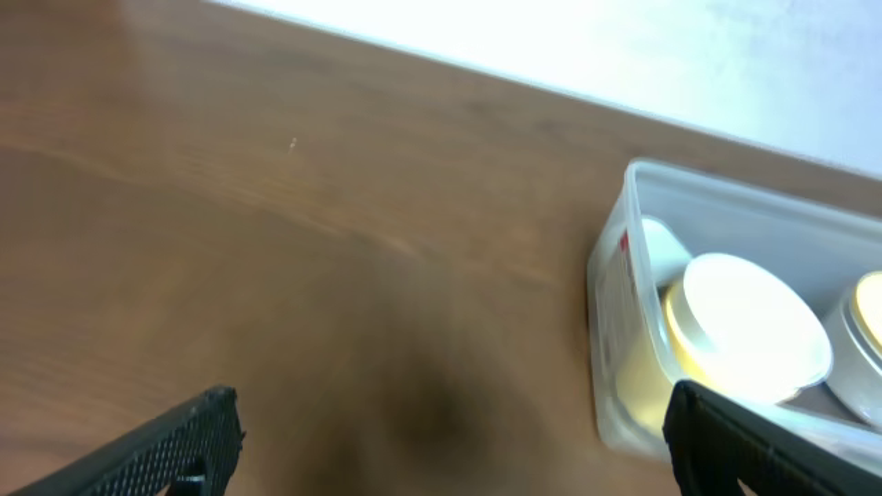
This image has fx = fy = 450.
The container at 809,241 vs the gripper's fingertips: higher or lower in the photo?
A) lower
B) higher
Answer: B
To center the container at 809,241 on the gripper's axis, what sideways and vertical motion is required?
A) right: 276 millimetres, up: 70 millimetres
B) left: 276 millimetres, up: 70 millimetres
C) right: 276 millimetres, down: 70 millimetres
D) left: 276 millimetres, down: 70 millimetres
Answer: C
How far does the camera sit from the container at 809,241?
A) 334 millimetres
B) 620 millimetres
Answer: A
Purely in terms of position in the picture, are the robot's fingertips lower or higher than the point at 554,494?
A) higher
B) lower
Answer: A
